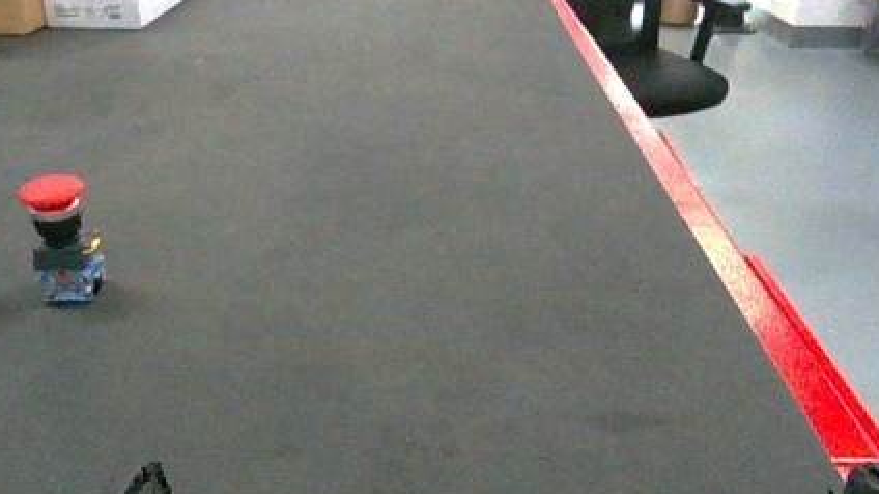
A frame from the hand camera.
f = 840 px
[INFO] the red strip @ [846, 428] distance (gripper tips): 411 mm
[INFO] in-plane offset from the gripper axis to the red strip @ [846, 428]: right 215 mm, down 213 mm
